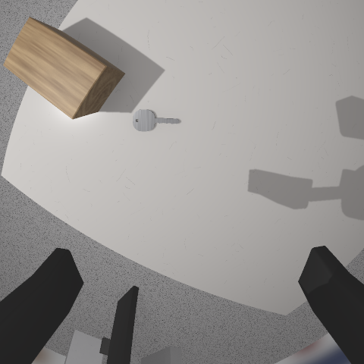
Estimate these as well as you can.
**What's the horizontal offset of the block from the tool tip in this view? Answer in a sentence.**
The arm's lateral step to align the jaws with the block is 115 mm left.

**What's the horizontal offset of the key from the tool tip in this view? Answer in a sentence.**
The arm's lateral step to align the jaws with the key is 49 mm left.

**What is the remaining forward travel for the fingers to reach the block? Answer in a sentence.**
In the pointing direction, the distance still to close between the jaws and the block is 107 mm.

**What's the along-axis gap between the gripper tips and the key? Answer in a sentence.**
In the gripper's forward direction, the gap from the tips to the key measures 184 mm.

